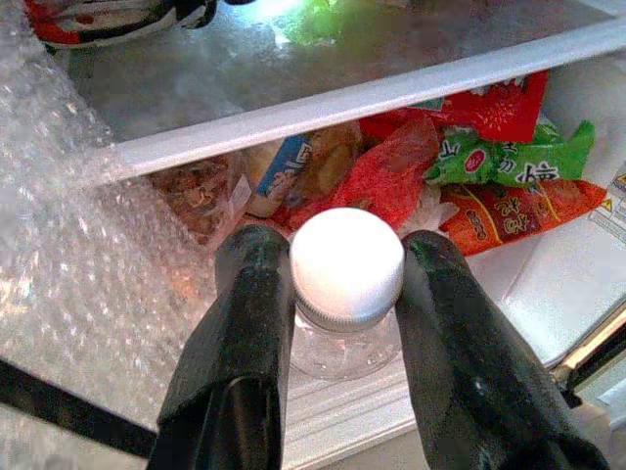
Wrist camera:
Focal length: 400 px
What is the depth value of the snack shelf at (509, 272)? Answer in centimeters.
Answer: 63.2 centimeters
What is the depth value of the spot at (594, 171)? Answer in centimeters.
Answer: 47.6 centimeters
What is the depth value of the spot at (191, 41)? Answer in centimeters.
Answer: 42.1 centimeters
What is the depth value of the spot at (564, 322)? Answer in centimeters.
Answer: 61.4 centimeters
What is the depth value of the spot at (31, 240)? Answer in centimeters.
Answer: 14.3 centimeters
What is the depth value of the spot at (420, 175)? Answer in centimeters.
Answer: 42.0 centimeters
